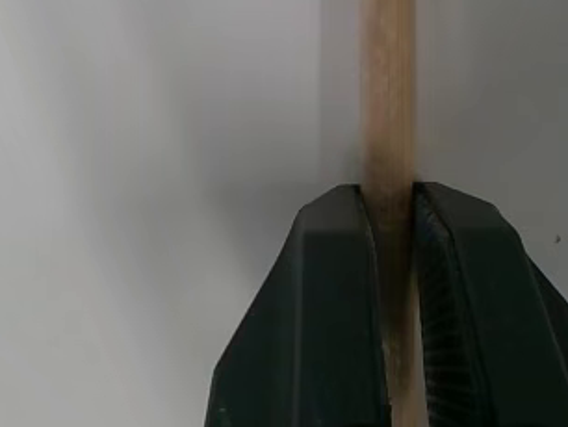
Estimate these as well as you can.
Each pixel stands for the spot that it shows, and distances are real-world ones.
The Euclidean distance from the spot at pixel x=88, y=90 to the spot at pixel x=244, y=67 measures 27 mm.
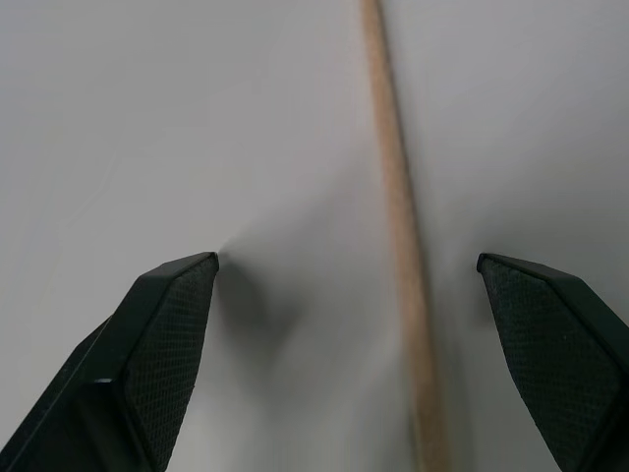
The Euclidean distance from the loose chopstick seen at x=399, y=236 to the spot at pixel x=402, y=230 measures 2 mm.
